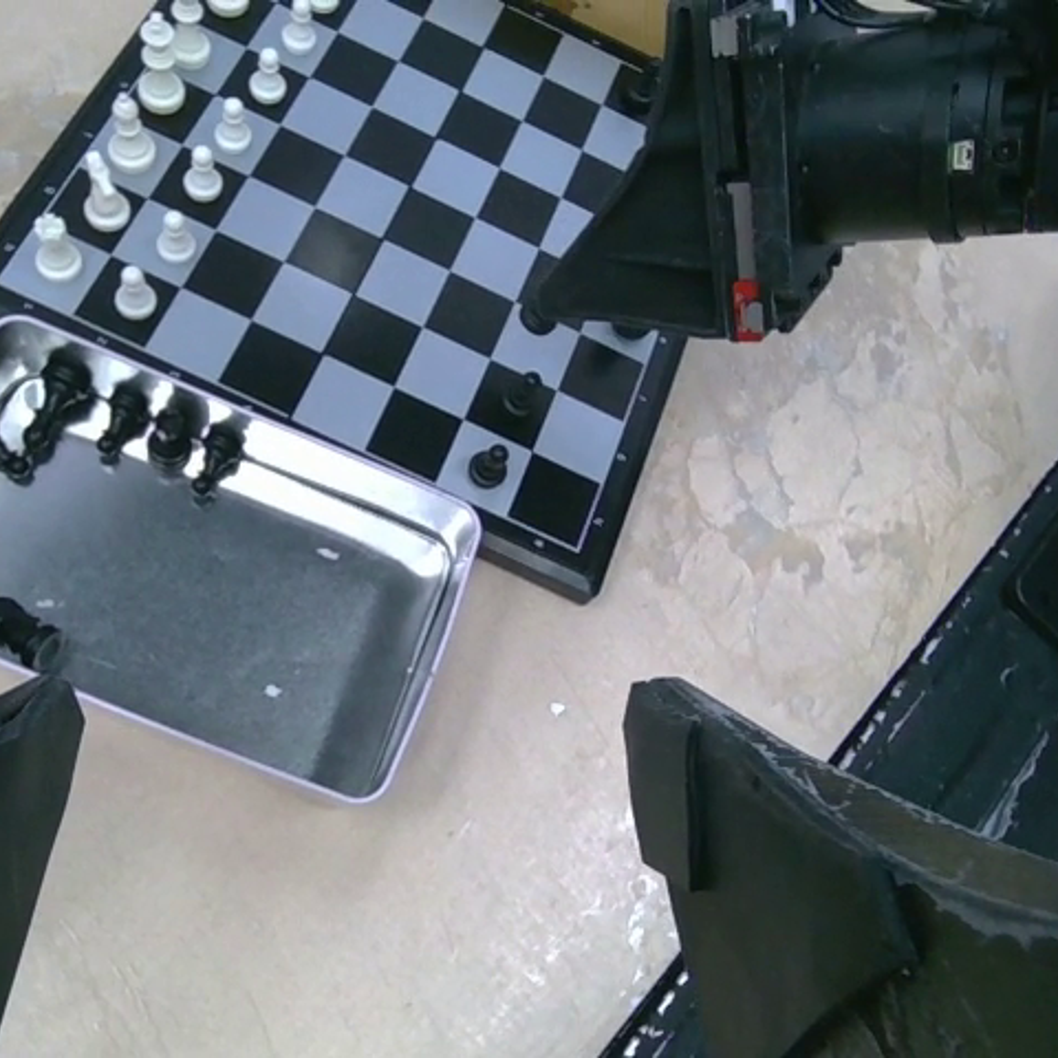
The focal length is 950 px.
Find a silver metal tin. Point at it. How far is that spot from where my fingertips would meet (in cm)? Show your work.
Where the fingertips would meet: at (363, 698), depth ~ 14.8 cm
Silver metal tin: at (252, 607), depth ~ 36.6 cm
Ahead = object depth - fingertip depth = 36.6 - 14.8 = 21.8 cm
Right of the fingertips ~ -5.4 cm
Down from the fingertips ~ 0.2 cm
Total distance = sqrt(ahead**2 + right**2 + down**2) = sqrt(21.8**2 + (-5.4)**2 + 0.2**2) = 22.5 cm
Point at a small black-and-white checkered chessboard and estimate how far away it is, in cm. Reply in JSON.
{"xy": [448, 142], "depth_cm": 43.5}
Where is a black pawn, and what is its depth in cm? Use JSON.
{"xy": [492, 461], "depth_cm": 37.0}
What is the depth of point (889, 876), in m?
0.078
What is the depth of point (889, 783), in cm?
39.3
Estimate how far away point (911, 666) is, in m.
0.415
